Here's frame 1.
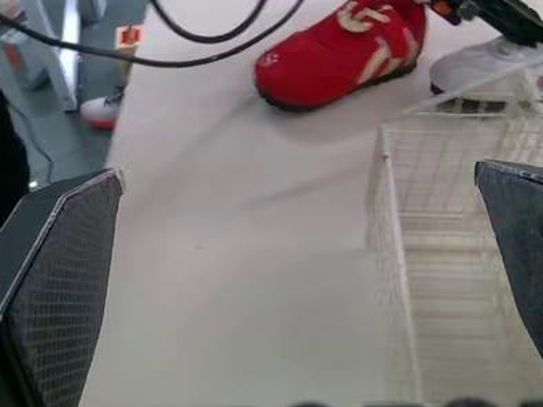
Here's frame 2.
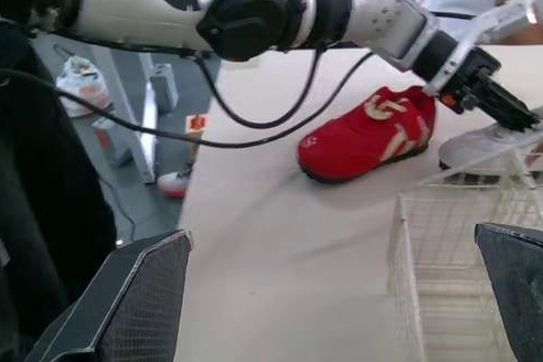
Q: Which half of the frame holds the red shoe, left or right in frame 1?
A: Right
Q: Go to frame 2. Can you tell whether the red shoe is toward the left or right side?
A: Right
